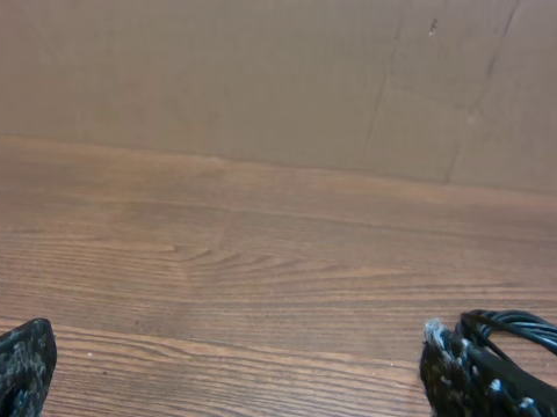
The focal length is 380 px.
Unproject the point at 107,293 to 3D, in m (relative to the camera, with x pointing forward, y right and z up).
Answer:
(0.322, -0.153, -0.076)

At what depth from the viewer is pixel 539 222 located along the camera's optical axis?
0.56 m

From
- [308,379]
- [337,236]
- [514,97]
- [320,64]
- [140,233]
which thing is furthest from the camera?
[514,97]

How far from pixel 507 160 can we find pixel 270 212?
409 mm

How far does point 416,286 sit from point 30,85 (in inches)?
23.63

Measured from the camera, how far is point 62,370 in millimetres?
253

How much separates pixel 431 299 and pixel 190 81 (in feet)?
1.40

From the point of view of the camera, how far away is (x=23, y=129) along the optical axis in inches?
22.55

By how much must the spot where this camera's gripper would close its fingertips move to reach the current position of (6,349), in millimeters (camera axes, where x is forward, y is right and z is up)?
(-24, -45, 5)

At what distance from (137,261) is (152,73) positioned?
0.31 m

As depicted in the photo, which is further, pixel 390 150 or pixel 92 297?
pixel 390 150

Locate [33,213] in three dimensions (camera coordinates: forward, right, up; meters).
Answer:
(0.409, -0.284, -0.006)

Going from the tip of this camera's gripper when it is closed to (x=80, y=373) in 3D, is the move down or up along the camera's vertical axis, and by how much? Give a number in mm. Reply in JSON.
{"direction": "down", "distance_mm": 83}

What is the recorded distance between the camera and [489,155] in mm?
625

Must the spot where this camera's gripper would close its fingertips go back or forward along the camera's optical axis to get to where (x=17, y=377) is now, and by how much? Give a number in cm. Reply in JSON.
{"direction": "back", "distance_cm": 2.0}

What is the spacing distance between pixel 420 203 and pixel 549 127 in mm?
242

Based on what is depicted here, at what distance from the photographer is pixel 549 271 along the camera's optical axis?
0.45 m

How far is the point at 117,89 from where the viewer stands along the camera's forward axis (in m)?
0.55

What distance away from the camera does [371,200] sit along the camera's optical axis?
1.796 feet

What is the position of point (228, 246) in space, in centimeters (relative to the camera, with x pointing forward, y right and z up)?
(40.9, -5.6, -4.1)

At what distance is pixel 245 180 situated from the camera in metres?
0.55

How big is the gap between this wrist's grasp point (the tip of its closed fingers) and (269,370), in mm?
207

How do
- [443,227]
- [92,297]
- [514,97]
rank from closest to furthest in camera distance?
[92,297]
[443,227]
[514,97]

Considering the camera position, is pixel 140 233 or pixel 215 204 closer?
pixel 140 233

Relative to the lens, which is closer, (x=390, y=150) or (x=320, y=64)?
(x=320, y=64)

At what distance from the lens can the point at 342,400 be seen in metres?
0.27

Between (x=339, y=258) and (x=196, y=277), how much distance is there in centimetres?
15.6
